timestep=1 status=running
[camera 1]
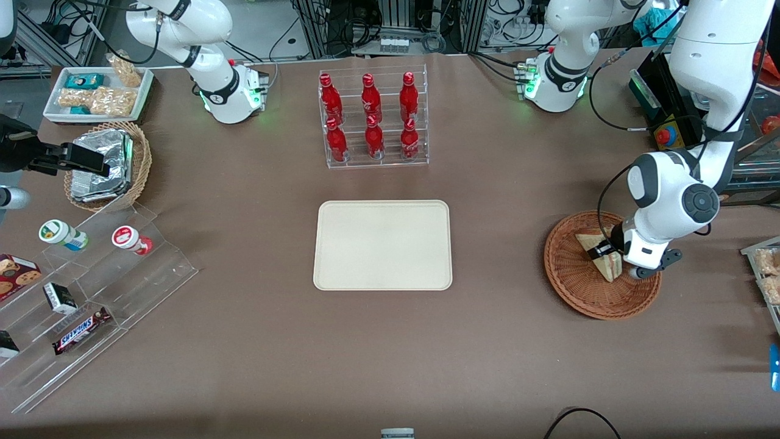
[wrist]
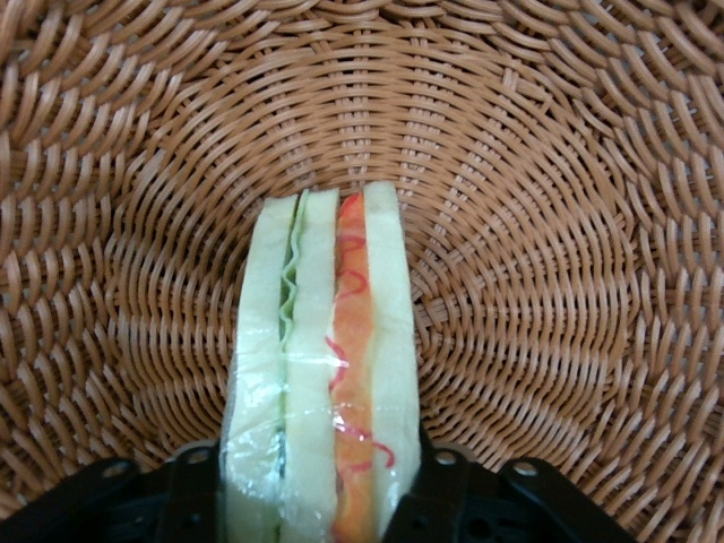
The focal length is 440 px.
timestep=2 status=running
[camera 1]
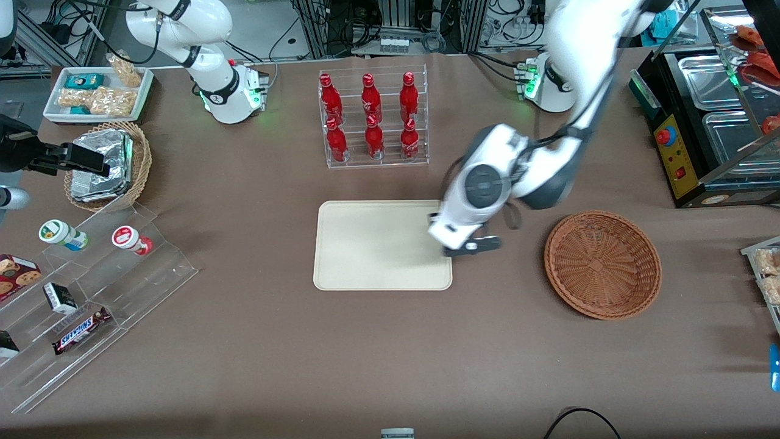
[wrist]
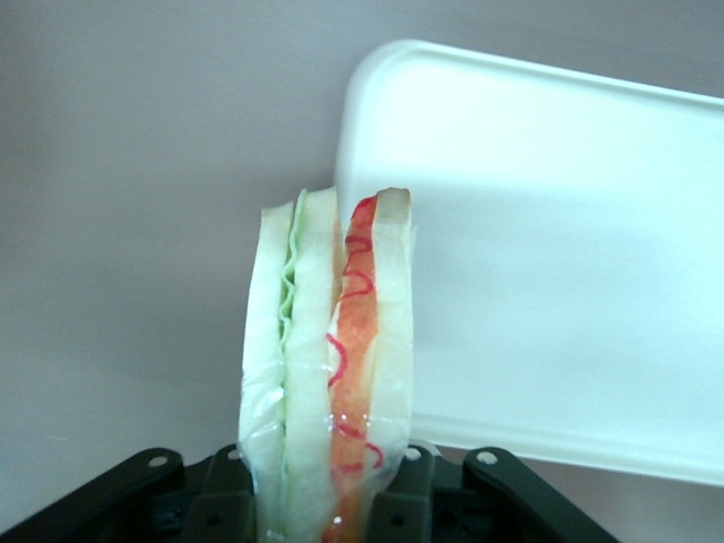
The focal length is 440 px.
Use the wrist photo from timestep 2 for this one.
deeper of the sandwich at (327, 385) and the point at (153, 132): The point at (153, 132)
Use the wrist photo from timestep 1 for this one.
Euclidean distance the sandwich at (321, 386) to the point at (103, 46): 11.9 cm
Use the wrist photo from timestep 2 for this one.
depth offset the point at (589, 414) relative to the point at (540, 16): 9.4 cm
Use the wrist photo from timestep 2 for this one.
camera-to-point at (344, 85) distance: 25.3 cm
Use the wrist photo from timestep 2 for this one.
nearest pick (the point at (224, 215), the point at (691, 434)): The point at (224, 215)
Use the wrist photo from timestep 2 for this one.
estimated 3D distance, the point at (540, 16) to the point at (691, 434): 32.4 cm
